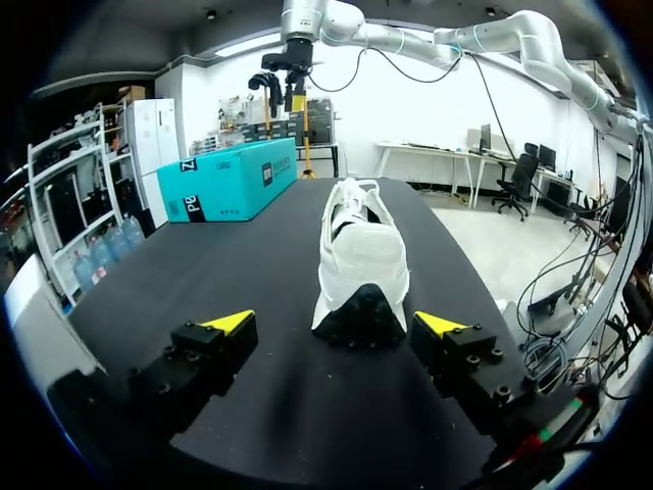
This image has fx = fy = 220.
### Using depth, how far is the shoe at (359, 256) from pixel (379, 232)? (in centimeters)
about 2.1 cm

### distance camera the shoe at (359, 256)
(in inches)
about 5.7 in

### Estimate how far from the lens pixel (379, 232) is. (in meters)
about 0.138 m

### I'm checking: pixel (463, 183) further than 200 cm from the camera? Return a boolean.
true

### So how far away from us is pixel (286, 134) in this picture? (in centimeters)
about 259.2 cm

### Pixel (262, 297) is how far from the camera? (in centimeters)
about 24.1 cm

